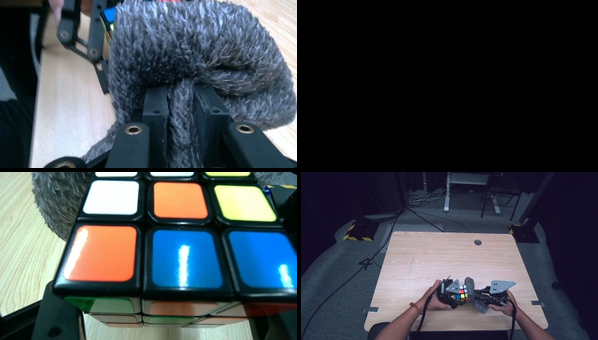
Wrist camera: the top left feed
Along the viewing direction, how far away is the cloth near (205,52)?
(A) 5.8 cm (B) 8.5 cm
(B) 8.5 cm

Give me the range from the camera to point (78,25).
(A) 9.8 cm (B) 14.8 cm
(B) 14.8 cm

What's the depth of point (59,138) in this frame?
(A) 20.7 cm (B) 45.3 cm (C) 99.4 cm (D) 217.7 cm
(A) 20.7 cm

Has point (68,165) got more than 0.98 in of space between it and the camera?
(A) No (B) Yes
(B) Yes

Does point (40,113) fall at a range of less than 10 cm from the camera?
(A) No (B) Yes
(A) No

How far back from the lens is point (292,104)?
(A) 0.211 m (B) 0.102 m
(B) 0.102 m

